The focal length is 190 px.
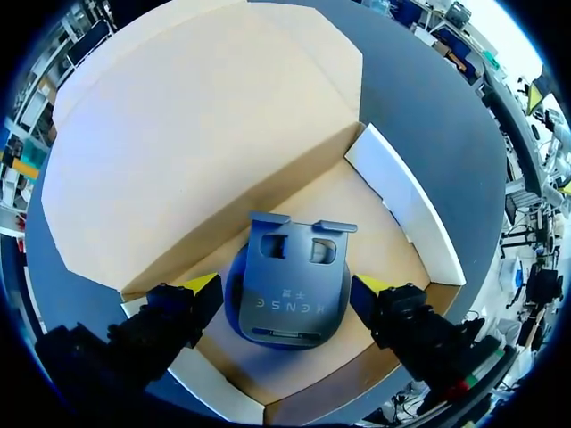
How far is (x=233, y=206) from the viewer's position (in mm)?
89

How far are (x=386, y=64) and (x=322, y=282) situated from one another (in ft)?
0.886

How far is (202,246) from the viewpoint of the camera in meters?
0.100

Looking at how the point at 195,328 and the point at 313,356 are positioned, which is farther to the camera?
the point at 313,356

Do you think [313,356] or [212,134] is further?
[313,356]

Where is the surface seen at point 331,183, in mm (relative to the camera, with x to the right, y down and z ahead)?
(31, -18, 130)

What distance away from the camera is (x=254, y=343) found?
10.6 cm

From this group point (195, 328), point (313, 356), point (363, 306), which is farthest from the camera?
point (313, 356)

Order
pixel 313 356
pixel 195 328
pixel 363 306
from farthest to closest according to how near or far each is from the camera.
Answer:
1. pixel 313 356
2. pixel 363 306
3. pixel 195 328

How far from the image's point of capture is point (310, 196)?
0.417 feet

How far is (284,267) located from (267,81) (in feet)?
0.320

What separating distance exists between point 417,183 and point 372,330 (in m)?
0.085

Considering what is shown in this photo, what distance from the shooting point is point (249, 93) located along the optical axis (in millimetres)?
79

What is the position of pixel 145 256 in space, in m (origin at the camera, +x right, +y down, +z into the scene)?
(-0.071, 0.024, 0.073)

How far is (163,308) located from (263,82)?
11.3 cm

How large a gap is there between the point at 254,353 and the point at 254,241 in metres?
0.087

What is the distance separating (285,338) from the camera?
3.53 inches

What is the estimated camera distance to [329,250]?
0.103 metres

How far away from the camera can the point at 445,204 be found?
13.4 cm

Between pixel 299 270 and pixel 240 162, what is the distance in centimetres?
6.2

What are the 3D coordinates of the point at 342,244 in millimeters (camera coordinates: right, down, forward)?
(31, 20, 100)

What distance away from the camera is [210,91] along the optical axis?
7.4cm
